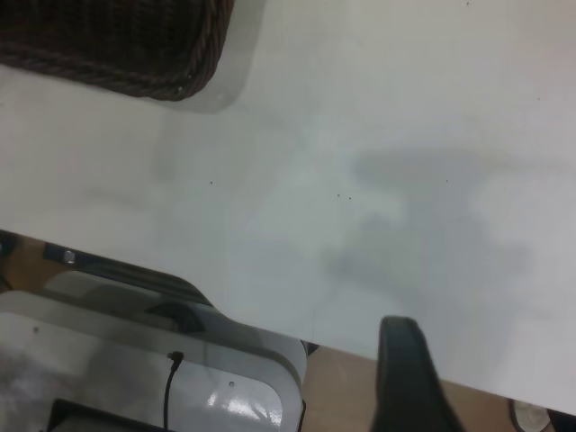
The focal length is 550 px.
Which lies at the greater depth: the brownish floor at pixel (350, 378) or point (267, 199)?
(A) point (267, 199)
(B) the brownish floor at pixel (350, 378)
B
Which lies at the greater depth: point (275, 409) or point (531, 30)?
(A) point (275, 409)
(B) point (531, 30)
A
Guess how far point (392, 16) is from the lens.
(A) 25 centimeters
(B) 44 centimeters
B
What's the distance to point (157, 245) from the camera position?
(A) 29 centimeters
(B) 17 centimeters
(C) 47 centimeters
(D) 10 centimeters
C
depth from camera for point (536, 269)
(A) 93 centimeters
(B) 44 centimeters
B
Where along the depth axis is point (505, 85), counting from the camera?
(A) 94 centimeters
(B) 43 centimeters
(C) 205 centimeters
B
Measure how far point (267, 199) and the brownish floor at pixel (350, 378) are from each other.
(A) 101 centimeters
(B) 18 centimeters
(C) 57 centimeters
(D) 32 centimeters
A
